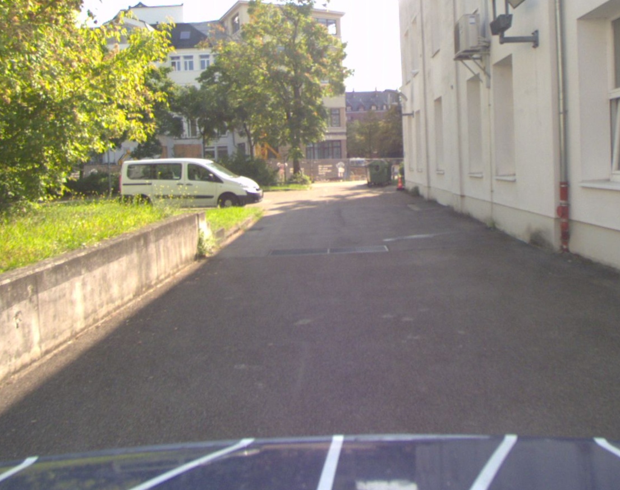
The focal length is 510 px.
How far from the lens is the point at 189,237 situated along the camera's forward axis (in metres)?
8.53

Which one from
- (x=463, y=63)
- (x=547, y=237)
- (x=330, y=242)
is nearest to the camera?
(x=547, y=237)

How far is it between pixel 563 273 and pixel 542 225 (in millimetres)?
1047

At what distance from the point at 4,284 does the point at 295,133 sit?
99.2 feet

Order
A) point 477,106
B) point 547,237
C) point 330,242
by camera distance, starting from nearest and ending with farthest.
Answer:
1. point 547,237
2. point 330,242
3. point 477,106

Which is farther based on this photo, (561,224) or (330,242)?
(330,242)

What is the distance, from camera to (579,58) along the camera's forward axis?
6.42 metres

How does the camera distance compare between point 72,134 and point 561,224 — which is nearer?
point 561,224

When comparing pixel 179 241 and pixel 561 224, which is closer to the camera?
pixel 561 224

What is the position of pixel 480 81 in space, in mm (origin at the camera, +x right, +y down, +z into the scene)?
(3744, -3561, 10525)

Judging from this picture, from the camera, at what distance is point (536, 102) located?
766 cm

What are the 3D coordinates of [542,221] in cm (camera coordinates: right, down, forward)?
(371, -38, 786)

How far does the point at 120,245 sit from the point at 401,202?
14050 mm

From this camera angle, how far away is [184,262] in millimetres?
8245

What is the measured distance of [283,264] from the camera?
8.91 m

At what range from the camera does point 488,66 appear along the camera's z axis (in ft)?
31.9

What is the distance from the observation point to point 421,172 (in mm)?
19578

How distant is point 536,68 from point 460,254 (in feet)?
11.0

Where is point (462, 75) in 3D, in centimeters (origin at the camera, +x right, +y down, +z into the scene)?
(382, -418, 1197)

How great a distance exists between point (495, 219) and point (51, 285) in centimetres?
837

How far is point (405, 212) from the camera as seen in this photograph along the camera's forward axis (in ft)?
51.6

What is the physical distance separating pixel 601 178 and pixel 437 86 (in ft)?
30.3

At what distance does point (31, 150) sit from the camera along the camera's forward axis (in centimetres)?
814
